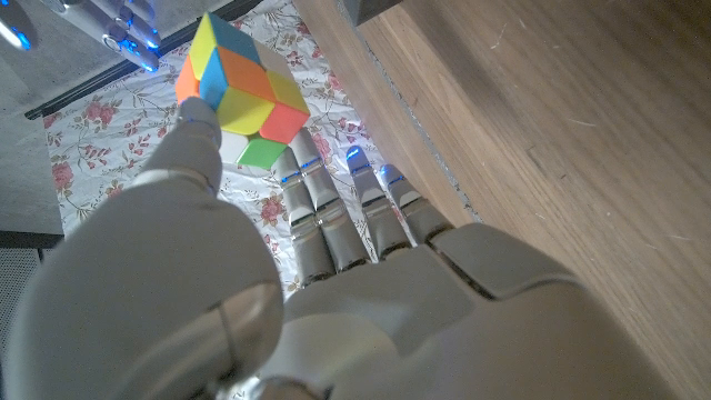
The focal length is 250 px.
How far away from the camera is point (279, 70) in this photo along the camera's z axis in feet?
0.457

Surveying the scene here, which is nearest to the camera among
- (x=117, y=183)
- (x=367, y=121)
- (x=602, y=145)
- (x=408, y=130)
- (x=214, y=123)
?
(x=214, y=123)

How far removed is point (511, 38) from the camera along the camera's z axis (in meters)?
0.155

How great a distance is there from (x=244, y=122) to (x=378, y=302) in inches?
4.19

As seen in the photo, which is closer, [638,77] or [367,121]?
[638,77]

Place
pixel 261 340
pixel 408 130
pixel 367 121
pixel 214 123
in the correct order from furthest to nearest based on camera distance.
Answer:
pixel 367 121, pixel 408 130, pixel 214 123, pixel 261 340

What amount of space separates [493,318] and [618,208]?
15.7cm

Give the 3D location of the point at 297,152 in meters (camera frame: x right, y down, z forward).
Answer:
(-0.033, -0.030, 0.155)

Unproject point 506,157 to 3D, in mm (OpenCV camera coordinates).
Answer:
(132, -38, 210)

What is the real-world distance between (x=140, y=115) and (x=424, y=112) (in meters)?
0.812

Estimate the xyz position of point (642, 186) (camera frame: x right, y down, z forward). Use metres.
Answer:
(0.150, -0.009, 0.128)

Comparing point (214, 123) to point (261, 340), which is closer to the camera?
point (261, 340)

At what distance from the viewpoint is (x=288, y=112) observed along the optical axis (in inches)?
5.20

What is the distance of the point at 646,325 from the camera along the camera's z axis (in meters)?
0.165

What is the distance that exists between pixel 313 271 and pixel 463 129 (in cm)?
21.0

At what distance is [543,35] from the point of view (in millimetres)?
137

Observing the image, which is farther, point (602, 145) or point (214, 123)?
point (602, 145)

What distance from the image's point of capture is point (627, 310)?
0.172 metres

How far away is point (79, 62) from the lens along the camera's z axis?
2.326 ft

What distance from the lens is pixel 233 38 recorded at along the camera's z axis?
12.5 cm

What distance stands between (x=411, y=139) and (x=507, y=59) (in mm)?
216

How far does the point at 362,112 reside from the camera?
1.878ft

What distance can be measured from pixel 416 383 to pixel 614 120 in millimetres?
161
